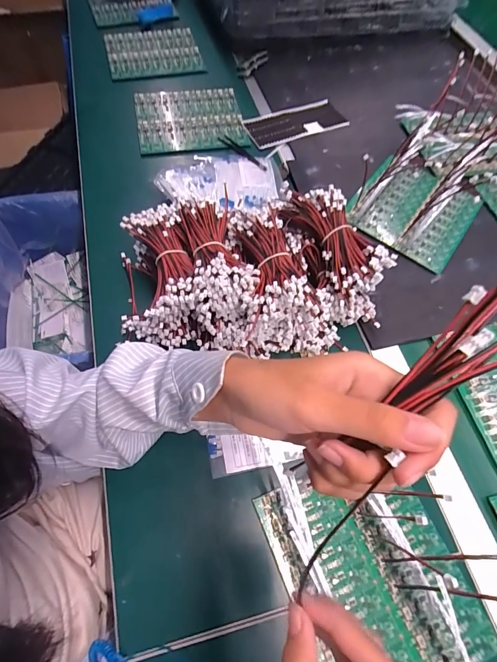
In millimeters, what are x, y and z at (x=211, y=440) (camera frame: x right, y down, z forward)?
(-45, 126, 384)

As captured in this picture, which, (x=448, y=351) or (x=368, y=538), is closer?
(x=448, y=351)

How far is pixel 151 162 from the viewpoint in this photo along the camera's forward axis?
0.582 m

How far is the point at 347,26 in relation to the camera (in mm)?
771

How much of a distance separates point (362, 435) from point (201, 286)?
261 mm

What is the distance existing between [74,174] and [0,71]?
2.148 ft

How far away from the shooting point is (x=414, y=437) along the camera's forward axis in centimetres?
14.8

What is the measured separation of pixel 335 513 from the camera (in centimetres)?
36.5

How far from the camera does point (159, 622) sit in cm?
30.6

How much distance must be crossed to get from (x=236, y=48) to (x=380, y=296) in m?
0.696

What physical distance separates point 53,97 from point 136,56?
87.8cm

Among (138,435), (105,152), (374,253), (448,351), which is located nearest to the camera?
(448,351)

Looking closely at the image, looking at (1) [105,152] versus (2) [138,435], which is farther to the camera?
(1) [105,152]

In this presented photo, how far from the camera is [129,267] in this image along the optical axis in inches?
18.53

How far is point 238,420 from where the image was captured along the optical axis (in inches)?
8.19

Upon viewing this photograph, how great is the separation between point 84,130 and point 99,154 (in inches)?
3.32

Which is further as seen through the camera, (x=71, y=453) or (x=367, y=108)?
(x=367, y=108)

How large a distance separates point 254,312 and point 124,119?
1.722 ft

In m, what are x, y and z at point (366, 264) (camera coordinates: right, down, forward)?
(0.137, -0.078, 0.410)

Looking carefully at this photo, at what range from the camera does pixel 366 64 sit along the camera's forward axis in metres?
0.780

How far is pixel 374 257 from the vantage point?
41.2 cm

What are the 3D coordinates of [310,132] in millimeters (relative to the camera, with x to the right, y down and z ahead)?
(113, -371, 646)

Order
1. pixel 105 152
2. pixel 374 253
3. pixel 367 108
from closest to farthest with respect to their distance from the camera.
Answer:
pixel 374 253 < pixel 105 152 < pixel 367 108
